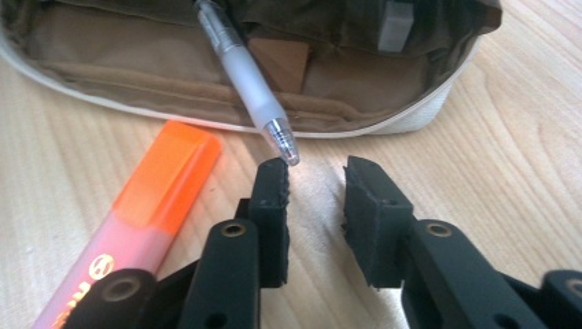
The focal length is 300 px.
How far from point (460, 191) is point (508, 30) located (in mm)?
91

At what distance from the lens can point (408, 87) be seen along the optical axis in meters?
0.120

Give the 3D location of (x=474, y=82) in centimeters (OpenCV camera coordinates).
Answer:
(8.2, -3.6, 13.2)

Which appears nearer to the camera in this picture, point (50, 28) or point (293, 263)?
point (293, 263)

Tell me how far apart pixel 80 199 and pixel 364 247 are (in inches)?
4.39

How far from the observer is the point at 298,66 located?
0.394 feet

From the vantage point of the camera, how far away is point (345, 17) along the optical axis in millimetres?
131

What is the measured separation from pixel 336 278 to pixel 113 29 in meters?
0.149

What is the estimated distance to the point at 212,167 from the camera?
12.1cm

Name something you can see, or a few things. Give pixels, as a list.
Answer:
- clear pen [245,78]

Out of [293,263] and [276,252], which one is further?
[293,263]

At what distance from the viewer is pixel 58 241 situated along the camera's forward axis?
11.2 centimetres

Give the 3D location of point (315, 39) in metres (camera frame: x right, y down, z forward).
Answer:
(0.011, -0.054, 0.128)

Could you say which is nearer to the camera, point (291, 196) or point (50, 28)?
point (291, 196)

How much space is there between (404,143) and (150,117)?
11.0 centimetres

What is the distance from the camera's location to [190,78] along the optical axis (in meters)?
0.128

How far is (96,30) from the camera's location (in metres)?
0.141

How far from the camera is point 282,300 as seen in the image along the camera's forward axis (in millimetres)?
101
